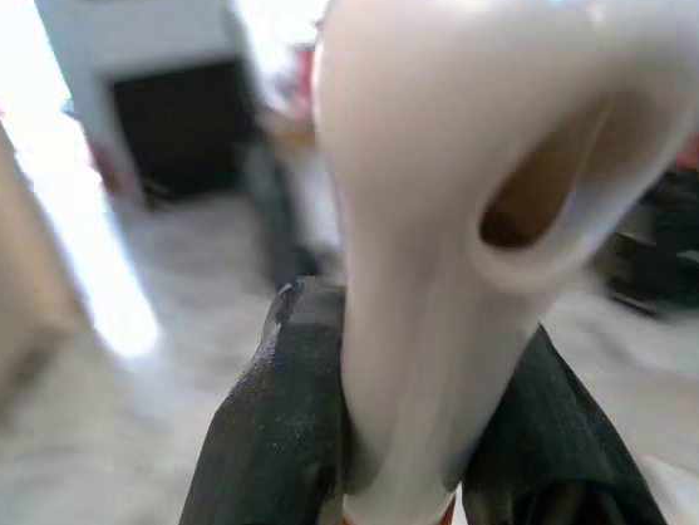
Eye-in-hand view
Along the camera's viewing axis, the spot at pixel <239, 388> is 0.067 meters out.
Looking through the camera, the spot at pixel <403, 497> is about 0.074 meters away.
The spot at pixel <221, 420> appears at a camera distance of 0.064 meters.
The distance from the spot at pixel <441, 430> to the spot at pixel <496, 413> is 0.008 meters.
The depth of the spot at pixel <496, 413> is 0.066 meters.
